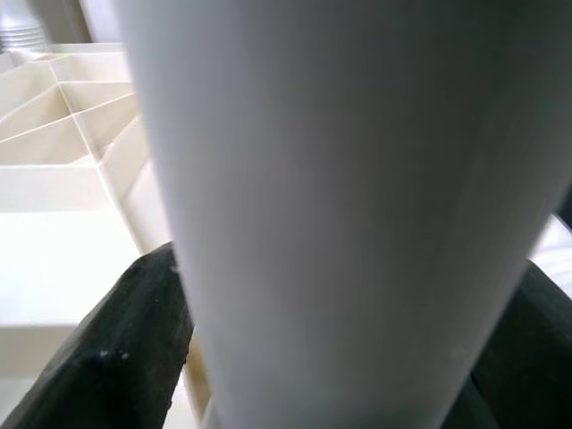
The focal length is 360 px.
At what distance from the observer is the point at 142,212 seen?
7.85 inches

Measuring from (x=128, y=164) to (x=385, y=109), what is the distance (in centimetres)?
22.6

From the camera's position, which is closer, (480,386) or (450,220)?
(450,220)

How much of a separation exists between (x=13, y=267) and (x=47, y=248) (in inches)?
0.64

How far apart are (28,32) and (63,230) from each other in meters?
0.37

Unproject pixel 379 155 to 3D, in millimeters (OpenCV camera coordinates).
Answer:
(12, -7, 45)

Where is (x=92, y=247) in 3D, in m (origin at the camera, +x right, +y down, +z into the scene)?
(-0.099, 0.020, 0.185)

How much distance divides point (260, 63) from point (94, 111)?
0.29 m

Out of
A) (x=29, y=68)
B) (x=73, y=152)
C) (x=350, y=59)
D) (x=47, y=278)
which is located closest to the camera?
(x=350, y=59)

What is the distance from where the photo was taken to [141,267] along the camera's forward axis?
0.07 metres

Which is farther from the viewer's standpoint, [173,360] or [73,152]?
[73,152]

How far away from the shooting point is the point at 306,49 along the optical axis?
0.04 meters

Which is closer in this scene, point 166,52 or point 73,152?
point 166,52

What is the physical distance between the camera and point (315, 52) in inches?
1.68

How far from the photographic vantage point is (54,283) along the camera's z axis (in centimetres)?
16.6

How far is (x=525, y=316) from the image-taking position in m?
0.06

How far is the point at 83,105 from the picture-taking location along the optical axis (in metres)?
0.31

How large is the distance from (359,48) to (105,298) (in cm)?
6.4

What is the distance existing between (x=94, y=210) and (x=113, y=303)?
16.0 centimetres

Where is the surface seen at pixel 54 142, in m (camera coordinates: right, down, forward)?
(-0.158, -0.046, 0.245)

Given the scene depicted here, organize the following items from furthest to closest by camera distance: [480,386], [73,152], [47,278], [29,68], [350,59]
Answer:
[29,68] > [73,152] > [47,278] > [480,386] > [350,59]

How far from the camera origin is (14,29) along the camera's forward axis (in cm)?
42.4

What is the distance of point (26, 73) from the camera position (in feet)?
1.21
